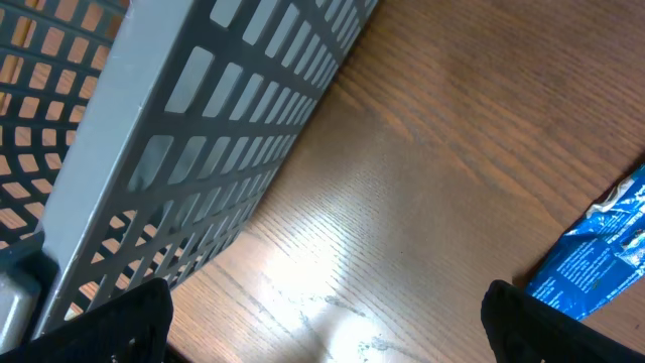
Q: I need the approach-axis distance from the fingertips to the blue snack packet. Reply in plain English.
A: The fingertips would draw level with the blue snack packet after a forward move of 146 millimetres.
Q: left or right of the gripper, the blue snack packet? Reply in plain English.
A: From the hand's current position, the blue snack packet is to the right.
